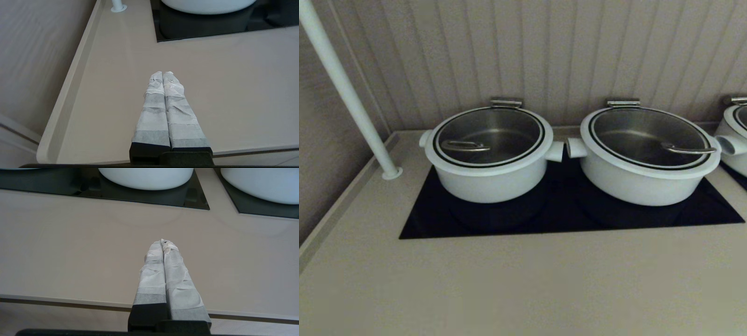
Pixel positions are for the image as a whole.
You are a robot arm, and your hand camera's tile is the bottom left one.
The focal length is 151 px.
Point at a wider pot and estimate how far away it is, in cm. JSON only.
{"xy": [146, 178], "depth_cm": 41.3}
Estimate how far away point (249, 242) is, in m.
0.346
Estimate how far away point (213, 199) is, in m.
0.449
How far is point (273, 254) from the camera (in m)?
0.326
